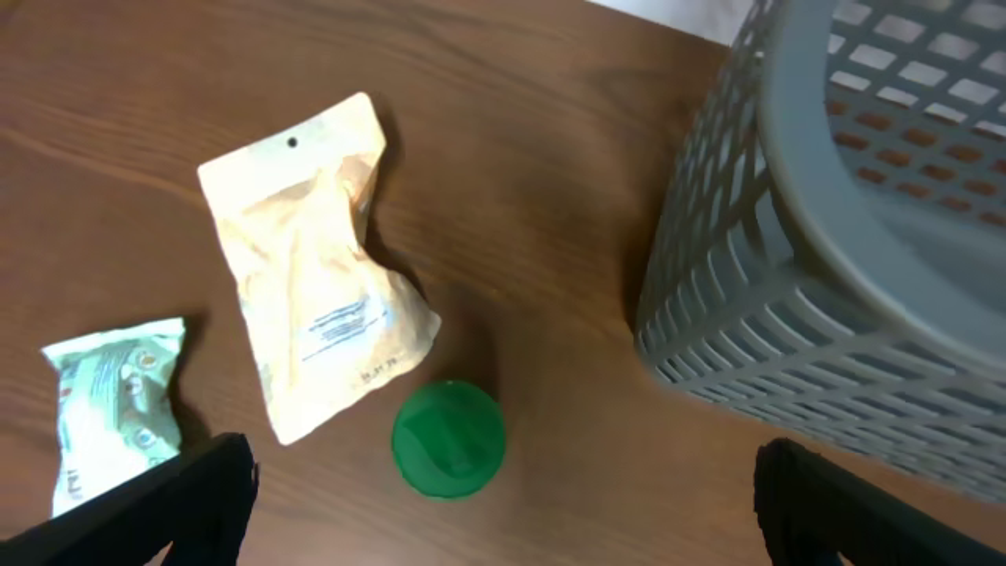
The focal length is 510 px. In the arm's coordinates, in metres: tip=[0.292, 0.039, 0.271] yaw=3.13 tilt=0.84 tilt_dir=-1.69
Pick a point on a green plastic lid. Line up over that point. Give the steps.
Green plastic lid: at (448, 441)
Where the gripper would land: (457, 479)
Offset right in the picture ≈ -0.005 m
Offset up in the picture ≈ 0.021 m
Picture right, in the arm's axes = (cos(yaw), sin(yaw)) = (cos(3.13), sin(3.13)) = (-1.000, 0.012)
Picture up, in the arm's axes = (-sin(yaw), cos(yaw)) = (-0.012, -1.000)
Move = offset right × picture right + offset up × picture up = -0.005 × (-1.000, 0.012) + 0.021 × (-0.012, -1.000) = (0.005, -0.021) m
Goal = tip + move = (0.292, 0.039) + (0.005, -0.021) = (0.297, 0.018) m
Length of the move = √(0.005² + (-0.021)²) = 0.022 m
Already lined up (within 0.02 m)? 0.022 ≥ 0.02, so no
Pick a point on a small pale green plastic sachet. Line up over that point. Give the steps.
Small pale green plastic sachet: at (115, 412)
Where the gripper would land: (457, 479)
Offset right in the picture ≈ -0.203 m
Offset up in the picture ≈ 0.035 m
Picture right, in the arm's axes = (cos(yaw), sin(yaw)) = (cos(3.13), sin(3.13)) = (-1.000, 0.012)
Picture up, in the arm's axes = (-sin(yaw), cos(yaw)) = (-0.012, -1.000)
Move = offset right × picture right + offset up × picture up = -0.203 × (-1.000, 0.012) + 0.035 × (-0.012, -1.000) = (0.203, -0.037) m
Goal = tip + move = (0.292, 0.039) + (0.203, -0.037) = (0.495, 0.002) m
Length of the move = √(0.203² + (-0.037)²) = 0.206 m
Already lined up (within 0.02 m)? 0.206 ≥ 0.02, so no
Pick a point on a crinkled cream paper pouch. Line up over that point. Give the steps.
Crinkled cream paper pouch: at (316, 268)
Where the gripper would land: (457, 479)
Offset right in the picture ≈ -0.104 m
Offset up in the picture ≈ 0.140 m
Picture right, in the arm's axes = (cos(yaw), sin(yaw)) = (cos(3.13), sin(3.13)) = (-1.000, 0.012)
Picture up, in the arm's axes = (-sin(yaw), cos(yaw)) = (-0.012, -1.000)
Move = offset right × picture right + offset up × picture up = -0.104 × (-1.000, 0.012) + 0.140 × (-0.012, -1.000) = (0.102, -0.141) m
Goal = tip + move = (0.292, 0.039) + (0.102, -0.141) = (0.394, -0.102) m
Length of the move = √(0.102² + (-0.141)²) = 0.174 m
Already lined up (within 0.02 m)? 0.174 ≥ 0.02, so no
